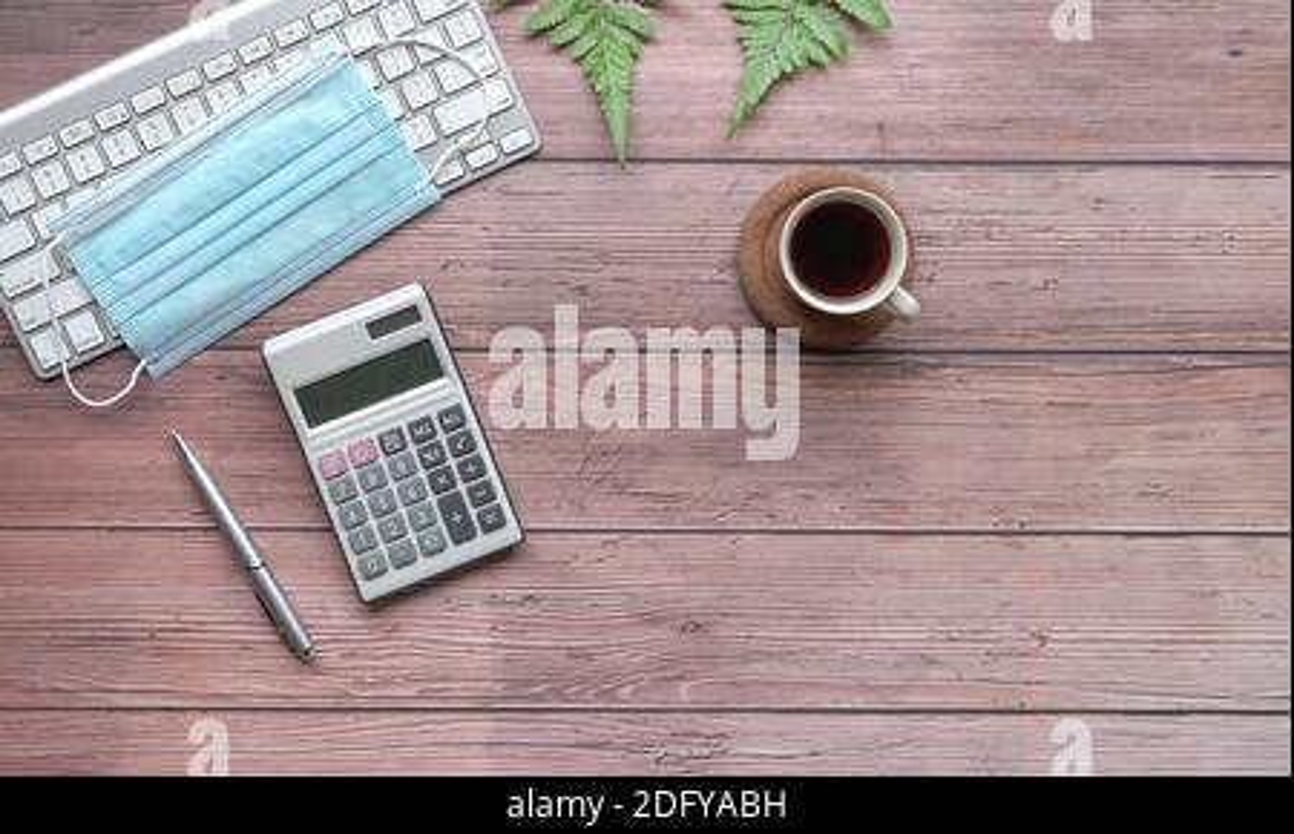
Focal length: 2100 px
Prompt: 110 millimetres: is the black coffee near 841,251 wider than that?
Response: No

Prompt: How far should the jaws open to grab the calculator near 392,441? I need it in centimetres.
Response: Around 8.7 centimetres

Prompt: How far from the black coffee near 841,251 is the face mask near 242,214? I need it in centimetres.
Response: Around 30.4 centimetres

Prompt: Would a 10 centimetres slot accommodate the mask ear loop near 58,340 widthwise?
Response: Yes

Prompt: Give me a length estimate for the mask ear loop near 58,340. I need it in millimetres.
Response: Around 86 millimetres

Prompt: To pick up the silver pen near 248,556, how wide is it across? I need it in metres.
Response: Around 0.010 metres

